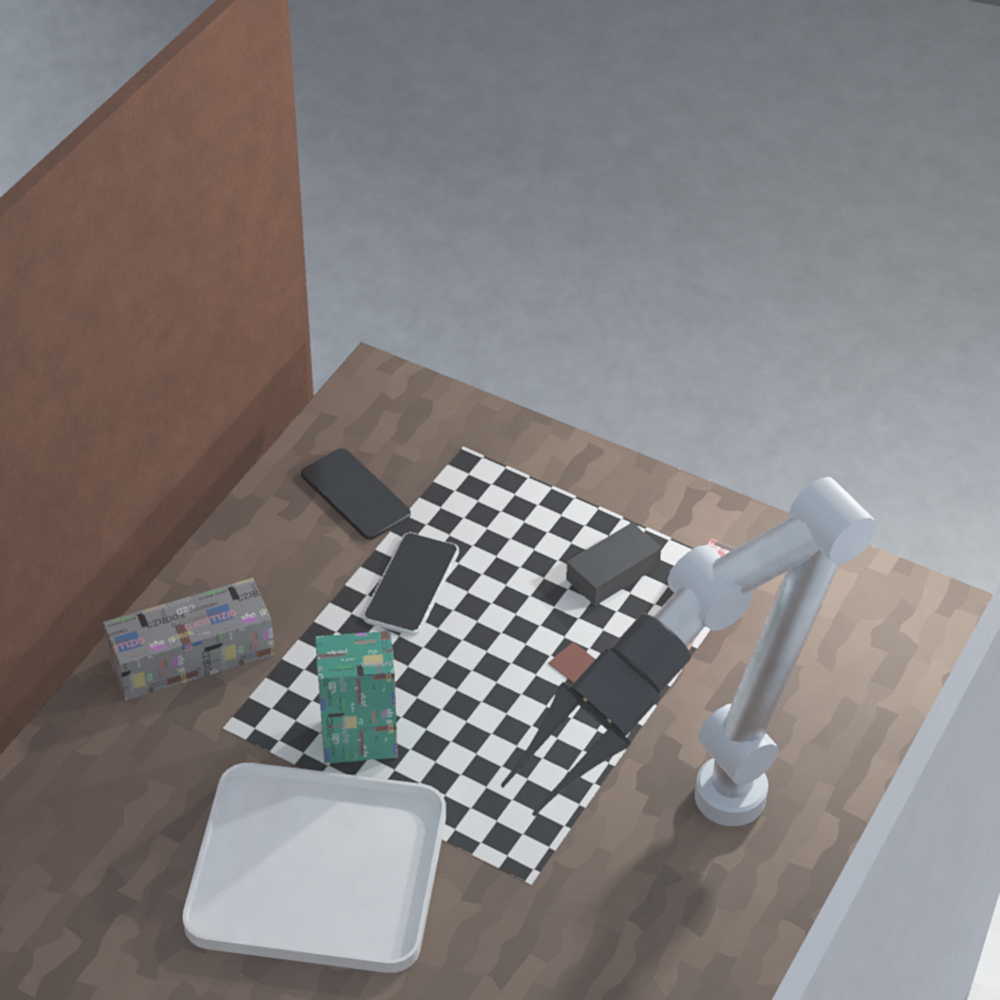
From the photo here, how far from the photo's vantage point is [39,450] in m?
2.81

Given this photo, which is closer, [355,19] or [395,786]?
[395,786]

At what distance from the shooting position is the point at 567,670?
289.0 centimetres

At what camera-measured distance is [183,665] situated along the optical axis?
9.352ft

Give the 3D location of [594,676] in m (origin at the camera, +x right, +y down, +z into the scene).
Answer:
(0.100, 0.187, 2.499)

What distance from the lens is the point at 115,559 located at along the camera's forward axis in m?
3.08

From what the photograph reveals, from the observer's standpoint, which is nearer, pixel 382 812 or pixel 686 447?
pixel 382 812

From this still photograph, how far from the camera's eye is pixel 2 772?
278.0 centimetres

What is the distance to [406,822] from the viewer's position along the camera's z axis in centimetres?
273.3

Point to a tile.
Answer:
[572,662]

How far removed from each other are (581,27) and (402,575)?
2.53 metres

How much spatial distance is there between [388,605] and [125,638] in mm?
334

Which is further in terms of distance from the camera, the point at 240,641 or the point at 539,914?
the point at 240,641

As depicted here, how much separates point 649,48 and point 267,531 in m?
2.44

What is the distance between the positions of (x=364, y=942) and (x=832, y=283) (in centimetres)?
236.8

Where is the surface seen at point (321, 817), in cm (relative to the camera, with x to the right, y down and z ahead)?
(-20.7, 36.8, 273.6)

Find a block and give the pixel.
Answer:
[613,563]

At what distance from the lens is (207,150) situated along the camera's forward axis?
2898mm

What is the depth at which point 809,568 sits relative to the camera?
8.198 ft
